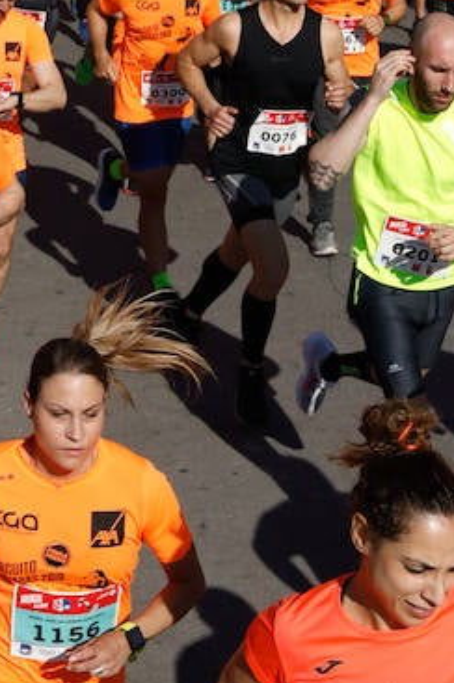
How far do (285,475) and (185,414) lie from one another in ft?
2.58

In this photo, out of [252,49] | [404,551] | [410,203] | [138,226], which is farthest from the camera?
[138,226]

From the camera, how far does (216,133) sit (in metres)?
7.61

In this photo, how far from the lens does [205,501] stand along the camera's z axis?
729cm

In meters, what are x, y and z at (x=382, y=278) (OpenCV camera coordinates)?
(0.52, -0.21, 6.43)

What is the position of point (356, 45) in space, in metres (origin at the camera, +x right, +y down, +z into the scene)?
(0.70, -1.60, 10.29)

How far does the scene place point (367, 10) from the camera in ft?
33.7

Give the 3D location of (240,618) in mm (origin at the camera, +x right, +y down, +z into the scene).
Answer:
(46, 913, 6422)

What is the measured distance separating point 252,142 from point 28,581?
3.58 meters

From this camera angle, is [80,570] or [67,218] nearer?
[80,570]

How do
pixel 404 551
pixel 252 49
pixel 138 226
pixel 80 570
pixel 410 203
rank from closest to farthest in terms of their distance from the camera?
pixel 404 551 < pixel 80 570 < pixel 410 203 < pixel 252 49 < pixel 138 226

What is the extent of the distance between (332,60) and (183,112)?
1.52 m

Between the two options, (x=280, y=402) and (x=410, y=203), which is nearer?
(x=410, y=203)

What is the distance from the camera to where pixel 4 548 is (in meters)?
4.39

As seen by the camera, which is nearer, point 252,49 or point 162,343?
point 162,343

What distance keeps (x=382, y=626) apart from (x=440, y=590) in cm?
16

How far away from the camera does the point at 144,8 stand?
8.97 meters

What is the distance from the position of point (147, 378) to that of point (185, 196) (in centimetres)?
304

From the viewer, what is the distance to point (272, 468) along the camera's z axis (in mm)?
7618

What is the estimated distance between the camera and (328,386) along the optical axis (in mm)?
7274

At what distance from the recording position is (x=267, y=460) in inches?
303

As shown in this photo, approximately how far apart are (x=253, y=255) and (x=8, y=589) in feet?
11.3

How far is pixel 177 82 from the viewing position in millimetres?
8958
